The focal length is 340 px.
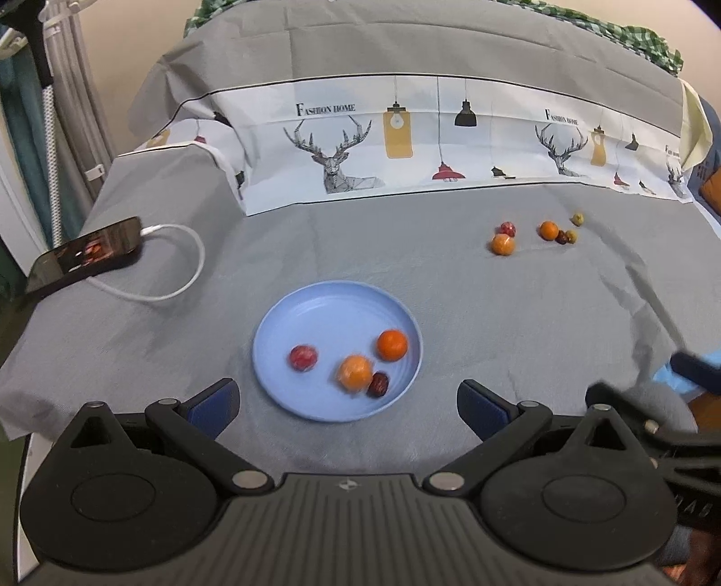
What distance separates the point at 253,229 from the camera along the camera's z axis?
0.575 meters

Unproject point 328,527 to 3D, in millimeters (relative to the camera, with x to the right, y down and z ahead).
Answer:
(-4, 39, 48)

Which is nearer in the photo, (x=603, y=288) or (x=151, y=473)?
(x=151, y=473)

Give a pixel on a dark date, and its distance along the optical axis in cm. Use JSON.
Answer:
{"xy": [380, 384], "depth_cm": 36.1}

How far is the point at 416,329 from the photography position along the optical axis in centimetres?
40.3

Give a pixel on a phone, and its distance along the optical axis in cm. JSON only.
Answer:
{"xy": [86, 257], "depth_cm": 28.1}

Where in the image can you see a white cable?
[202, 256]

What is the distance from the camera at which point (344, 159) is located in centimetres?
69.3

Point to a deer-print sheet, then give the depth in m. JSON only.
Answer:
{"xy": [406, 144], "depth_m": 0.699}

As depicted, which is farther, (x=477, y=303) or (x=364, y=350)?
(x=477, y=303)

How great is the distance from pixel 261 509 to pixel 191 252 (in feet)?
1.249

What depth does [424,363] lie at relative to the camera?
401 mm

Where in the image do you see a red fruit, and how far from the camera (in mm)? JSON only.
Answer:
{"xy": [303, 357], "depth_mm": 381}

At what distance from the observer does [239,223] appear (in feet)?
1.902

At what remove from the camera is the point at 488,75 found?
23.87 inches

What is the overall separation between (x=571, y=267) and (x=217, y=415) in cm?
60.3

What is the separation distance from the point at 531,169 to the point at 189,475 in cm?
91.0

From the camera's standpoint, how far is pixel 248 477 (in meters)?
0.061

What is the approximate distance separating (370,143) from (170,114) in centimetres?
48.0

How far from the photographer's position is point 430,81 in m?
0.618

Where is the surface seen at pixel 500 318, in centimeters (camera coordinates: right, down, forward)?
(21.2, 2.4, 44.4)

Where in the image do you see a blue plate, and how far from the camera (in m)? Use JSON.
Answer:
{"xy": [289, 325], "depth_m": 0.429}

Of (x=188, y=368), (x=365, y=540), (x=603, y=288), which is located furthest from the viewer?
(x=603, y=288)
